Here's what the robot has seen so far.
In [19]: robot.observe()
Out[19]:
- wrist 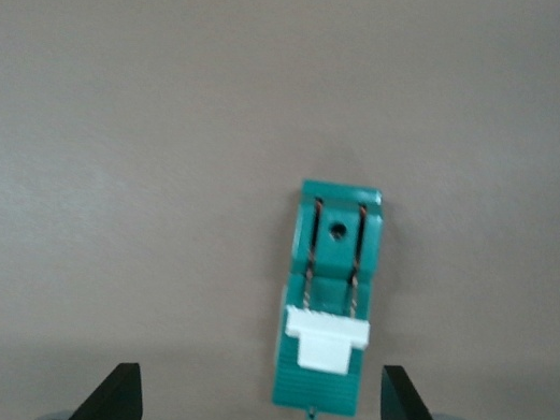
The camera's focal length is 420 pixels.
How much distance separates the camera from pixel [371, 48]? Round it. In camera coordinates, pixel [371, 48] has a depth of 0.27 m.
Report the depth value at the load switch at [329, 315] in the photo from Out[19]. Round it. From where the picture was taken, the load switch at [329, 315] in the photo from Out[19] is about 0.19 m away.
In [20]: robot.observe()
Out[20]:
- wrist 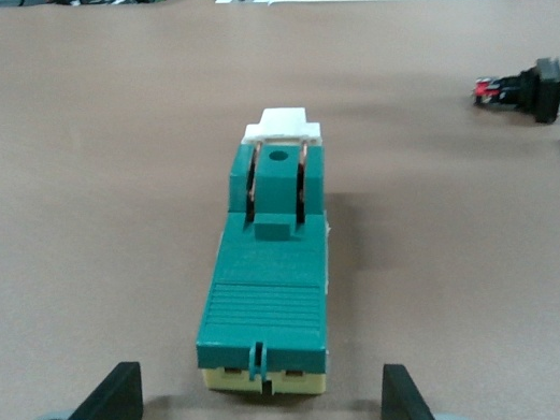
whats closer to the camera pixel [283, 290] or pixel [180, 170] Between pixel [180, 170] and pixel [283, 290], the nearer to the camera turns out to be pixel [283, 290].
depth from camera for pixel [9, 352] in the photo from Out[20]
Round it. Relative to the camera, pixel [9, 352] in the photo from Out[20] sits at a depth of 0.17 m.
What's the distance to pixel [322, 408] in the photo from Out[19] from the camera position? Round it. Pixel [322, 408] in the photo from Out[19] lies at roughly 0.20 m from the camera.
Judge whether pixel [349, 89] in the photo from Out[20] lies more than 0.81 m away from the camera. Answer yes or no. No
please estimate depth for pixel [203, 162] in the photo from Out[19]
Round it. Pixel [203, 162] in the photo from Out[19] sits 0.26 m from the camera.
